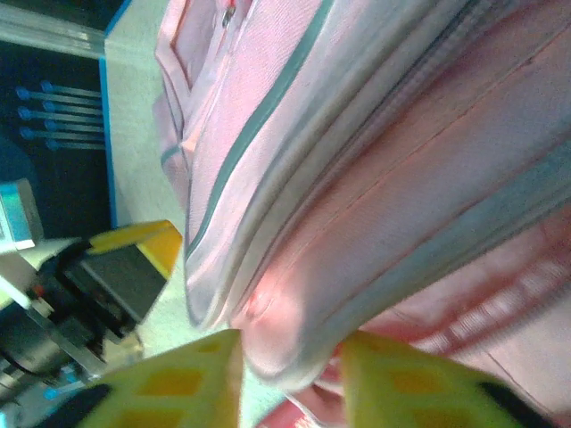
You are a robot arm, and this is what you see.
Could you estimate how far the surface at (58,92) is from the camera? (Unit: inches)
=> roughly 27 in
Between the surface at (58,92) and the surface at (108,390), what's the distance? (Unit: inches)
=> roughly 31 in
What's the z-distance of the surface at (18,119) from the camera? (Unit: inches)
=> roughly 25 in
The surface at (225,341) is it farther from camera than the surface at (42,303)?
=> no
Can you tell if the surface at (19,33) is closer to the camera than the surface at (463,370)?
=> no
